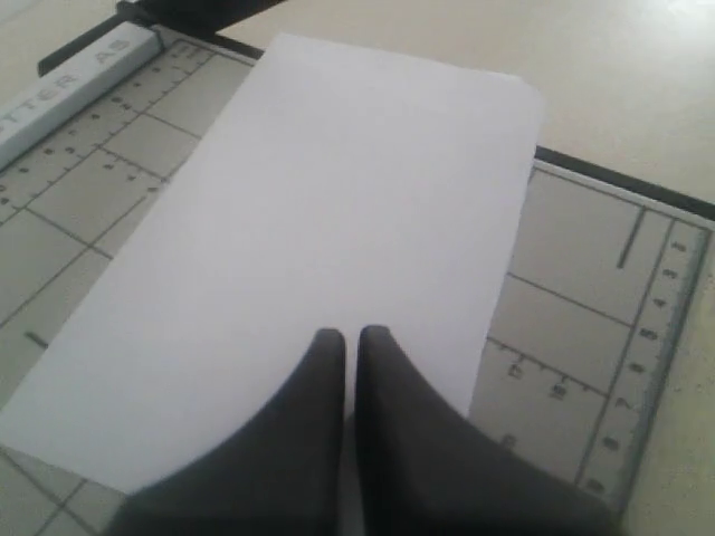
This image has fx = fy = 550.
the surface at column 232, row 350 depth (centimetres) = 14.0
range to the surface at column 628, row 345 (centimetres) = 13.8
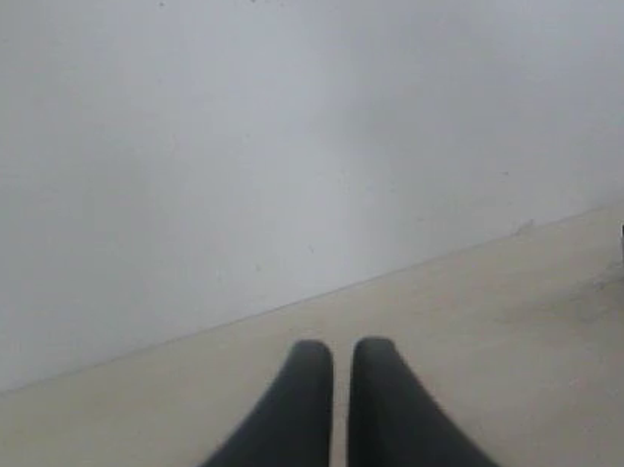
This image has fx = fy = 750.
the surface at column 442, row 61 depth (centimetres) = 68.1
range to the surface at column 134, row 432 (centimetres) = 57.4
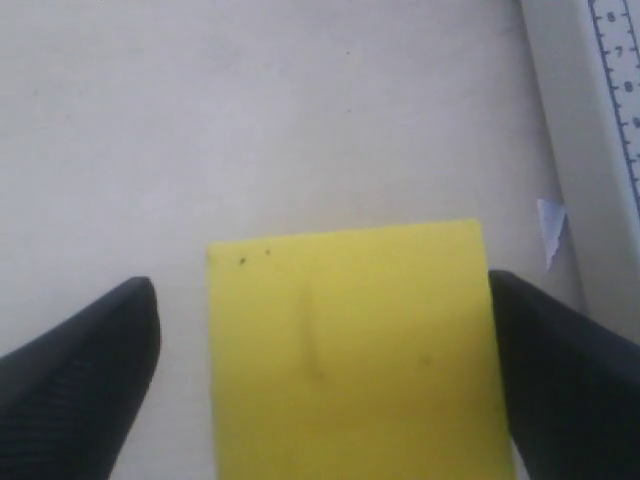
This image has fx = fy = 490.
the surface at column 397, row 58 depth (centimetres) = 18.1
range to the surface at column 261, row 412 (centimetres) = 9.7
